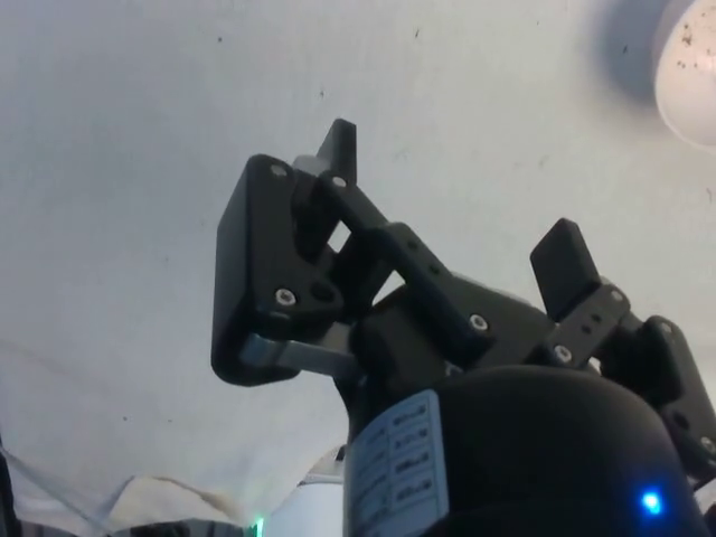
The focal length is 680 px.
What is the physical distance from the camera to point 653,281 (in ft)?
1.835

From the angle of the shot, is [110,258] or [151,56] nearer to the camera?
[151,56]

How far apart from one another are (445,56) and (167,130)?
7.36 inches

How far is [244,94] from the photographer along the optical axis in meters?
0.435

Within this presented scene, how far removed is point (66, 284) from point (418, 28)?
0.341 m

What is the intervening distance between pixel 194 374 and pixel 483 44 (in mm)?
390

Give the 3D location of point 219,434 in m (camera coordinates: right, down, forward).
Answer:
(-0.144, 0.158, 0.699)

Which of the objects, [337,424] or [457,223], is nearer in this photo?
[457,223]

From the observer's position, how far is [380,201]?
496mm

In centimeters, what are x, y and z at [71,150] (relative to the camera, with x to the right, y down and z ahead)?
(-19.4, -8.8, 46.1)

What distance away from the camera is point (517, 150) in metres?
0.468

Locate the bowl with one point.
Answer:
(689, 68)

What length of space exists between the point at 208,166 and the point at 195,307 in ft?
0.473

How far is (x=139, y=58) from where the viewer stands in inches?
16.41

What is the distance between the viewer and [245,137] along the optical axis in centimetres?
45.6

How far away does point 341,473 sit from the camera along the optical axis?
745 mm

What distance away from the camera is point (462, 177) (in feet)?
1.584

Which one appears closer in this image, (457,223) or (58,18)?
(58,18)
